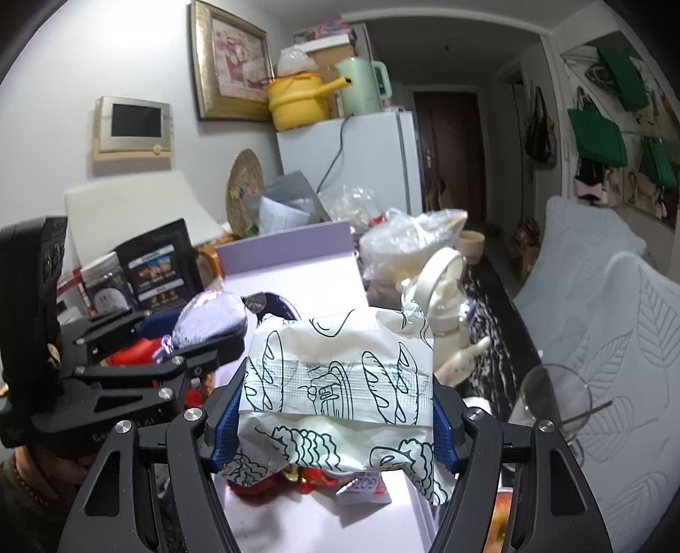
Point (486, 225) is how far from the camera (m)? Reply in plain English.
From the viewpoint of this photo, point (486, 225) is 3.091 m away.
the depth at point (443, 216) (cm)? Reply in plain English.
Along the camera's viewing axis, point (443, 216) is 37.1 cm out.
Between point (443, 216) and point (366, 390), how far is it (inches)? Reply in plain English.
The distance of point (366, 390) from point (443, 216) is about 14.2 in.
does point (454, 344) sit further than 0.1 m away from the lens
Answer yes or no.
yes
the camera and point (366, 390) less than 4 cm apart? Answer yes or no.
no
